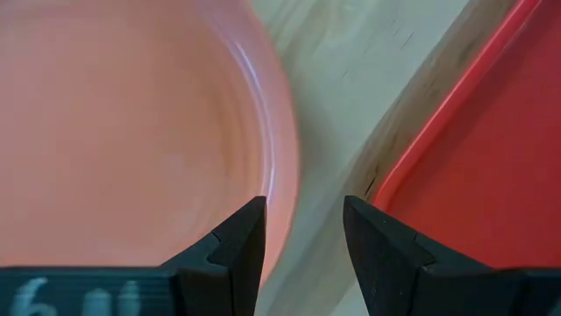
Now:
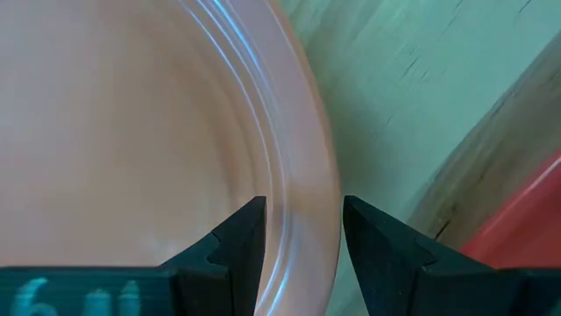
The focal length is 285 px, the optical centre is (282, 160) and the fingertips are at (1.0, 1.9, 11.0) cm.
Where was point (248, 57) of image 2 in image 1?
[245, 63]
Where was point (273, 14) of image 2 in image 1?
[265, 42]
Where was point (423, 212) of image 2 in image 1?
[357, 173]
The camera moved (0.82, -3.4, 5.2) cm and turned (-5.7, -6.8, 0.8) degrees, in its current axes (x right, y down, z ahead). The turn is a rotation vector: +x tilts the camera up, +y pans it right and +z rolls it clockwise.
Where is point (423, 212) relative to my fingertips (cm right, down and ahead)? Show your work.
Same point in image 1: (357, 173)
Lens distortion: small
With the camera's turn undone = (357, 173) rotated by (5.7, 6.8, -0.8) degrees = (395, 143)
Disparity in y = 143 - 212 = -69 px
Pixels from centre = 143 - 160 = -17 px
Depth = (focal length * move down - pixels from centre * move ahead) / disparity = (285 * (-3.4) - (-17) * 5.2) / (-69) = (-969 - (-88.4)) / (-69) = -880.6 / (-69) = 12.8 cm
Right of the camera = (x - centre x) * depth / focal length = (423 - 282) * 12.8 / 285 = 6.3 cm
Down from the camera = (y - centre y) * depth / focal length = (212 - 160) * 12.8 / 285 = 2.3 cm
Offset = (right, down, depth) - fingertips = (6.3, 2.3, 12.8) - (1.0, 1.9, 11.0) = (5.3, 0.4, 1.8) cm
If I closed now, would that point be between the fingertips? no
